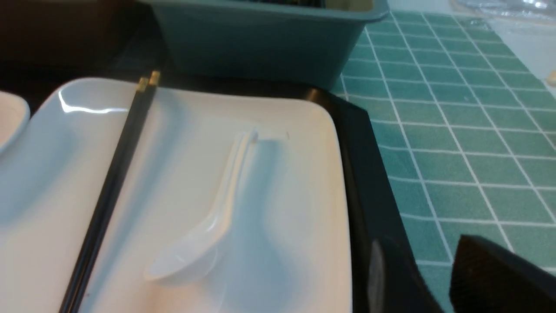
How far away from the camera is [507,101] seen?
43.0 cm

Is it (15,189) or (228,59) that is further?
(228,59)

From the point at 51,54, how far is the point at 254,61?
189 mm

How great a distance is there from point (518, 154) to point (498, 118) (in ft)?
0.18

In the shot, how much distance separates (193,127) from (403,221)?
0.613 feet

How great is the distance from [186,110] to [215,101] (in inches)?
1.03

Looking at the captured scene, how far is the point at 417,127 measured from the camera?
38.3 cm

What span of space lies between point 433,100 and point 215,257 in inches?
11.44

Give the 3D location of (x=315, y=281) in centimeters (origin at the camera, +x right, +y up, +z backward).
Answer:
(1.8, -7.4, -24.6)

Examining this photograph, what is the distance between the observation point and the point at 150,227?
265 millimetres

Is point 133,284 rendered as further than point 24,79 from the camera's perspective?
No

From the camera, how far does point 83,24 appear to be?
0.34m

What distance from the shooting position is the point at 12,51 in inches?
14.57

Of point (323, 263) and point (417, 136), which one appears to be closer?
point (323, 263)

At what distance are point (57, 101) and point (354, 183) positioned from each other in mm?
244

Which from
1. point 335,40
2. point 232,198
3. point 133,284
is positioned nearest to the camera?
point 133,284

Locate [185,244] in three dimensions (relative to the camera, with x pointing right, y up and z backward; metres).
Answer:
(-0.066, -0.053, -0.258)

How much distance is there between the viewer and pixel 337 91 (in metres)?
0.41

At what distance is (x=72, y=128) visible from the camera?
314 millimetres

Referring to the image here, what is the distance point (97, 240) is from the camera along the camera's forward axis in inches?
9.94

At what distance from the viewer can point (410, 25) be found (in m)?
0.55

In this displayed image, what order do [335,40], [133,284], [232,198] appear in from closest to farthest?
[133,284] → [232,198] → [335,40]

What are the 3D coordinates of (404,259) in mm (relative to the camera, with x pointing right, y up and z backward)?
(29, -23, -96)
